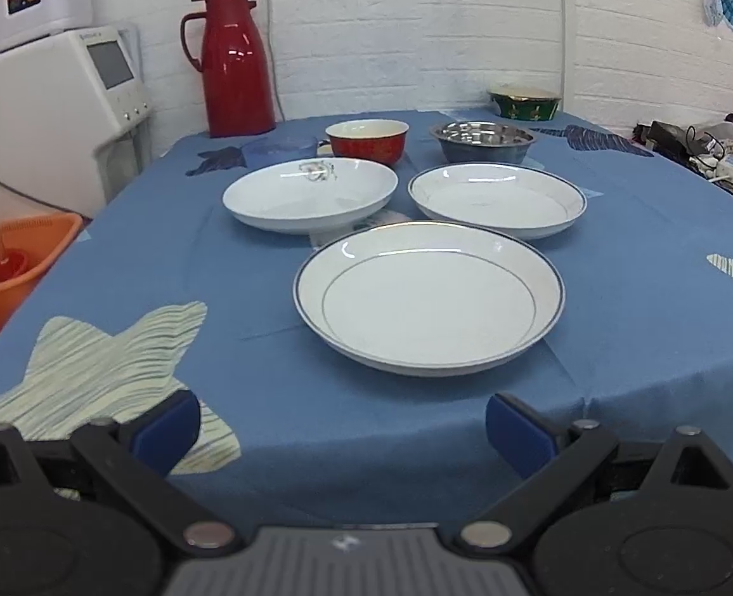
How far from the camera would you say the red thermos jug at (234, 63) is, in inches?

31.7

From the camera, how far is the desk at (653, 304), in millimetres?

322

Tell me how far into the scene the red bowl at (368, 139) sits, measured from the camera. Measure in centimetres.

55.2

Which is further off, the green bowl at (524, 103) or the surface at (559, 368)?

green bowl at (524, 103)

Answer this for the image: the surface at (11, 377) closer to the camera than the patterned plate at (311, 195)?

Yes.

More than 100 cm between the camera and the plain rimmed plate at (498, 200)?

No.

